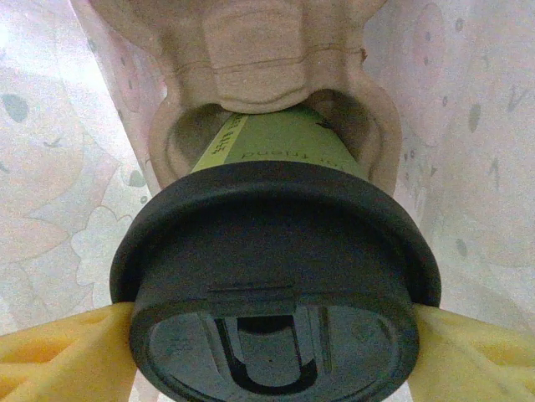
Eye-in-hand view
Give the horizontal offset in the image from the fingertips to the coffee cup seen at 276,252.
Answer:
right by 0.1cm
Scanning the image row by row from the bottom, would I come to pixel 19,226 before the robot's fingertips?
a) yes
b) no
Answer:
b)
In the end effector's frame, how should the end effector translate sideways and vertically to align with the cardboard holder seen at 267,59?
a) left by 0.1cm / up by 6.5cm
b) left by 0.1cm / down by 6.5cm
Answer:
a)
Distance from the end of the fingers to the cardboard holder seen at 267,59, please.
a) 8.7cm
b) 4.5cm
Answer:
a)
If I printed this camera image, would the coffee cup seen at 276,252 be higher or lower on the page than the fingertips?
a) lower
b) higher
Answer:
b)
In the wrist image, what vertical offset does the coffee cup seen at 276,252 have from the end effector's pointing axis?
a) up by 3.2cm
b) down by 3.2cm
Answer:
a)
